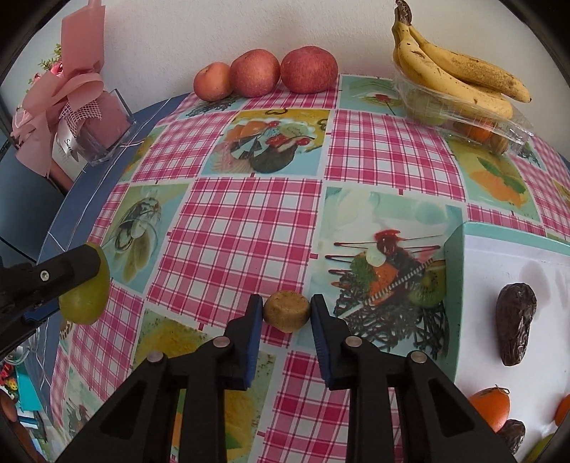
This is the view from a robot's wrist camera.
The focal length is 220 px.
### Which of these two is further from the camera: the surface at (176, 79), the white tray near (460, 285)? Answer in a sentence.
The surface at (176, 79) is farther.

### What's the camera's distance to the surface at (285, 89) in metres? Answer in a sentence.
The depth is 0.263 metres.

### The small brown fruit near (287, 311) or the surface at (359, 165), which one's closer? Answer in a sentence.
Pretty sure it's the small brown fruit near (287, 311).

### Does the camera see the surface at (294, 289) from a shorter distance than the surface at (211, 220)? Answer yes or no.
yes

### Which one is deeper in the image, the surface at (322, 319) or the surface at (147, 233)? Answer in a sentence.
The surface at (147, 233) is further away.

